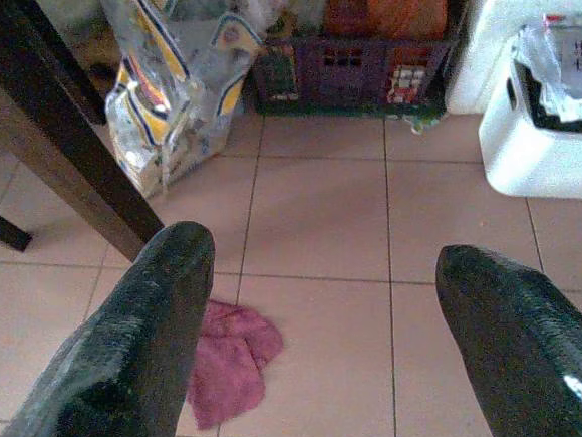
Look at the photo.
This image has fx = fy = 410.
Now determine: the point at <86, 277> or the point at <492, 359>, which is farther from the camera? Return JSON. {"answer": "point at <86, 277>"}
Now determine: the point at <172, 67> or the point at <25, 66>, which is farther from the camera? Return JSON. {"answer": "point at <172, 67>"}
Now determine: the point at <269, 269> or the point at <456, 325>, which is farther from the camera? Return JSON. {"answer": "point at <269, 269>"}
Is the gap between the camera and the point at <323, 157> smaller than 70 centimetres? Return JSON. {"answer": false}
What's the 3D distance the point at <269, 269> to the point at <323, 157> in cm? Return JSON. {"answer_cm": 29.0}
